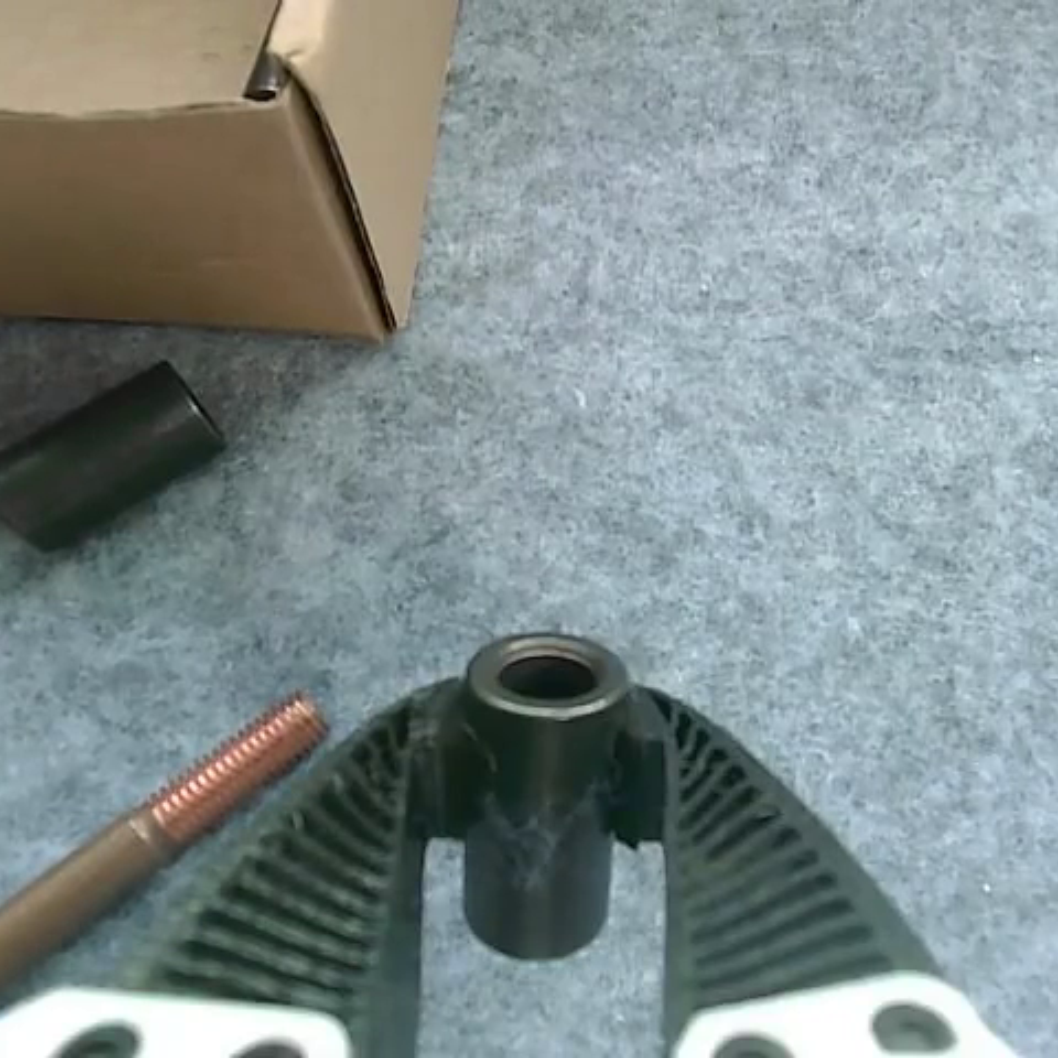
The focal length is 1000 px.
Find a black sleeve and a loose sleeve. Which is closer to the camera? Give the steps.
Black sleeve: pixel (541, 772), depth ≈ 10.6 cm
Loose sleeve: pixel (100, 455), depth ≈ 16.2 cm
Compare the depths: 10.6 < 16.2
Closer: black sleeve
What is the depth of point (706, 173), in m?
0.20
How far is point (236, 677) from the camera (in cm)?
16.2
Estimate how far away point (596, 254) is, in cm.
19.4
